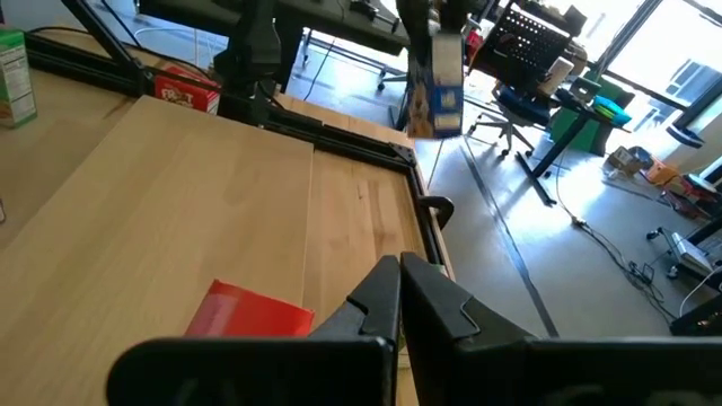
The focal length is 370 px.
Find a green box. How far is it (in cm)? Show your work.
Location: (18, 112)
Edge pixels: (18, 29), (18, 125)
Size in pixels = 125 - 29 = 96 px
Real size ≈ 12.4 cm
Depth = focal length * real size / size in pixels = 370 * 12.4 / 96 = 47.8 cm
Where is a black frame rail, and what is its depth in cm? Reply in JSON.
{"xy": [119, 73], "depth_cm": 63.1}
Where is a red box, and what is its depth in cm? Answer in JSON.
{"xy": [178, 91], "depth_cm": 49.9}
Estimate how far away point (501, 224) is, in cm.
265.4
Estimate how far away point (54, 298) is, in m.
0.224
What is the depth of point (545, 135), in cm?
435.6
